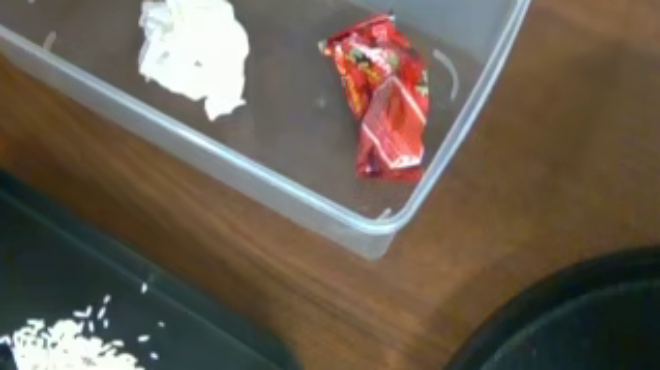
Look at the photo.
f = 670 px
What's the distance from my viewpoint to pixel (334,122)? [inches] Round it. Use a full sentence. The distance between the camera and pixel (334,122) comes out to 17 inches.
From the camera's point of view, which is nearer: pixel (402,1) or pixel (499,366)? Use a full sentence. Comparing how far pixel (402,1) and pixel (499,366) are from the camera, the nearer is pixel (499,366).
If I'm looking through this camera, how far away is pixel (85,158)? [inches] Round it. Use a full sentence. Pixel (85,158) sits 17 inches from the camera.
Need depth of pixel (642,216) from the camera. [inches] Round it. Use a full sentence. The photo places pixel (642,216) at a depth of 16 inches.
how far pixel (499,366) from pixel (85,158)
[inches] Round it. Use a full sentence. A straight line from pixel (499,366) to pixel (85,158) would be 11 inches long.
Estimate the distance from the camera to pixel (658,143). [inches] Round it. Use a full sentence. The z-distance from the camera to pixel (658,143) is 17 inches.
quick q: pixel (528,17) under 35 inches from the cam? Answer yes or no. yes
